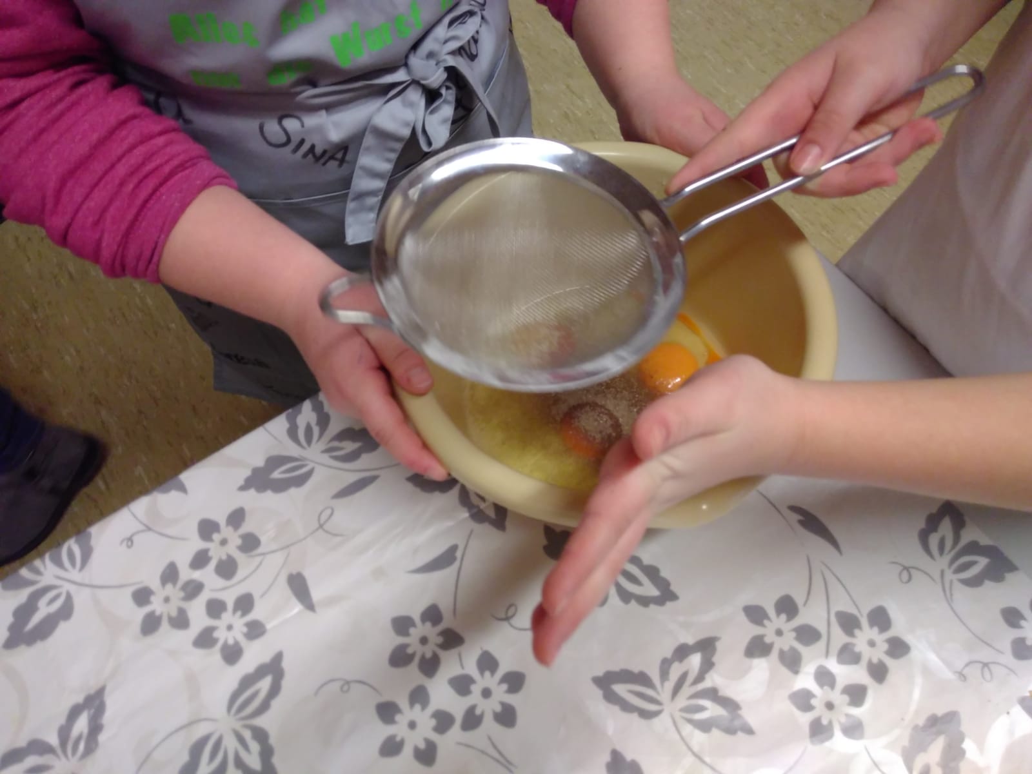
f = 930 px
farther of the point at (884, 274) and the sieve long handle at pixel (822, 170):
the point at (884, 274)
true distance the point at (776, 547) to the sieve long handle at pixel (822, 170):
22 cm
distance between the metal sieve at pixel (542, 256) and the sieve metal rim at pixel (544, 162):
6 cm
